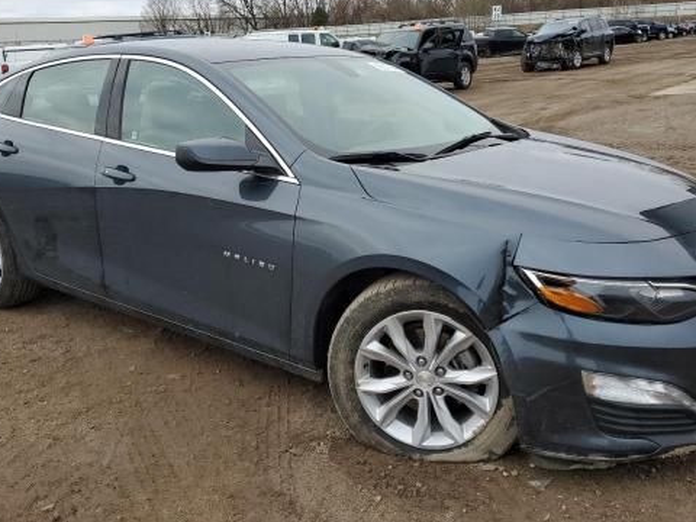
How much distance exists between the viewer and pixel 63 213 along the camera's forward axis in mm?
4141

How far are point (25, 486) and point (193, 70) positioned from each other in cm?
197

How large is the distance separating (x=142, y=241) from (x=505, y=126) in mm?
2029

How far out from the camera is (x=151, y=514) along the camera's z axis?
2867 mm

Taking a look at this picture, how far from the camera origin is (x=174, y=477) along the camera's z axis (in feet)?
10.1

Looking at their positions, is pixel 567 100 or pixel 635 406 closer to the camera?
pixel 635 406

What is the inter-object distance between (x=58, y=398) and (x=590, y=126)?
1016 cm

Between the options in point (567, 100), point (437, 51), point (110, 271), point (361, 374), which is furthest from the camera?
point (437, 51)

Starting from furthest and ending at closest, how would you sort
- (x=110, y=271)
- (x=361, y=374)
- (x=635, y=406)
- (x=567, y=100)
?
(x=567, y=100)
(x=110, y=271)
(x=361, y=374)
(x=635, y=406)

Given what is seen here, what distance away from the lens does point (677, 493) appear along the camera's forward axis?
2788mm

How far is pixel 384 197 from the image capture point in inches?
119

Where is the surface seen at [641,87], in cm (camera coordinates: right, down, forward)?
(693, -409, 1834)

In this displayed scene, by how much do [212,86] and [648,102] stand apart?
13250 millimetres

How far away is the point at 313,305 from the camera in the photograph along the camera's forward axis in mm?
3184

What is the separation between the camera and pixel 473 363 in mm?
2913

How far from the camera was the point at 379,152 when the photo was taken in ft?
11.2

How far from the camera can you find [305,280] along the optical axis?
3.18 m

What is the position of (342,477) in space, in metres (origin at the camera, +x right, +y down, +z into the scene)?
(-0.02, 0.83, 3.03)

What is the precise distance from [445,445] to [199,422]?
3.75 ft

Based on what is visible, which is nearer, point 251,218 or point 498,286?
point 498,286

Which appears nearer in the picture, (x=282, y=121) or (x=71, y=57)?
(x=282, y=121)

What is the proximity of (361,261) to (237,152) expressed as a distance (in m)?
0.72

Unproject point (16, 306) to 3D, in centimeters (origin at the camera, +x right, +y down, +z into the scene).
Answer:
(-206, 28, 488)
